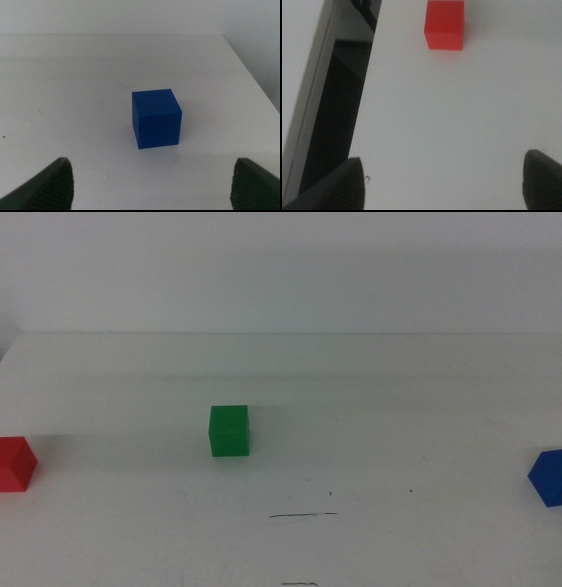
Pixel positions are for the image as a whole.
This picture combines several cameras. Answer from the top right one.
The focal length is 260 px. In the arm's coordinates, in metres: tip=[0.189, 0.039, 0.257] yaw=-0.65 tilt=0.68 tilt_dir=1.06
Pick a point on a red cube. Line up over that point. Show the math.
Red cube: at (444, 24)
Spot straight below the gripper: (465, 178)
Error right in the picture ≈ -0.012 m
Error up in the picture ≈ 0.191 m
Picture right, in the arm's axes = (cos(yaw), sin(yaw)) = (cos(-0.65), sin(-0.65)) = (0.796, -0.605)
Picture up, in the arm's axes = (-sin(yaw), cos(yaw)) = (0.605, 0.796)
Move = error right × picture right + error up × picture up = -0.012 × (0.796, -0.605) + 0.191 × (0.605, 0.796) = (0.106, 0.159) m
Target = tip + move = (0.189, 0.039) + (0.106, 0.159) = (0.295, 0.198) m
Length of the move = √(0.106² + 0.159²) = 0.191 m
Lined up before moving (within 0.02 m)? 0.191 ≥ 0.02, so no
